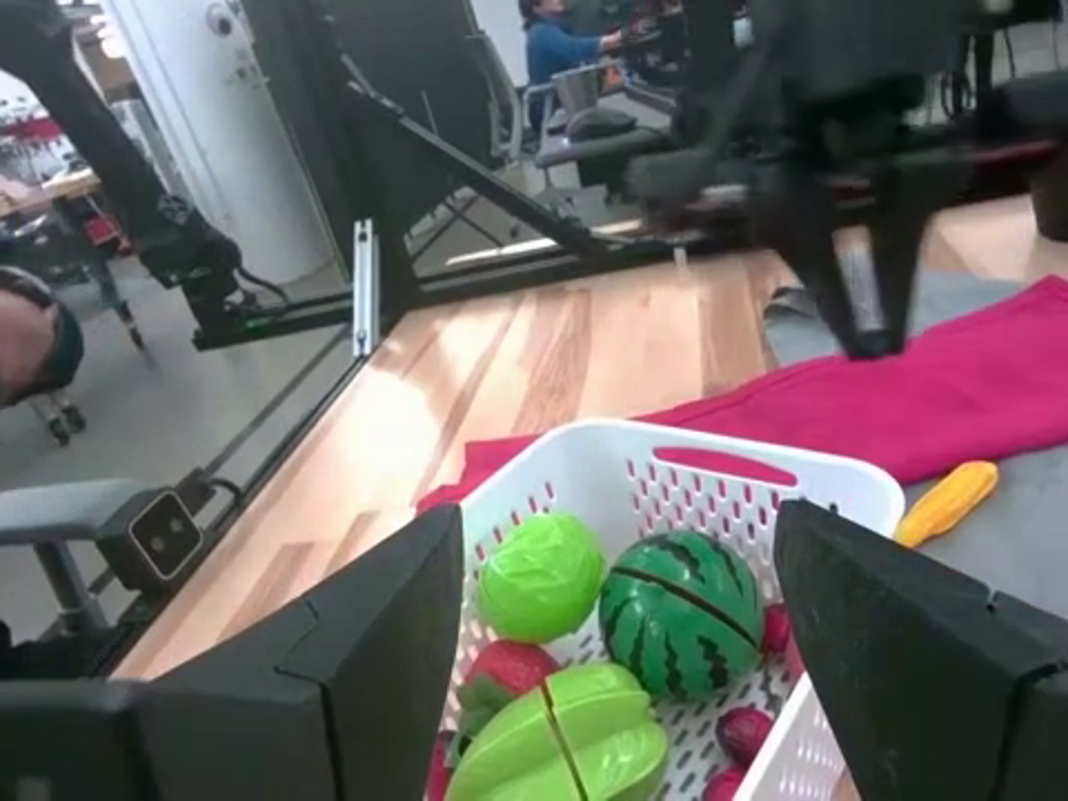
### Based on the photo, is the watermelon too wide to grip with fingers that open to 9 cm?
no

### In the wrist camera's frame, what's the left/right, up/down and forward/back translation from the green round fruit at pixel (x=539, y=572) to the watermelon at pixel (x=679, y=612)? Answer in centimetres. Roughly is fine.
5 right, 1 down and 1 back

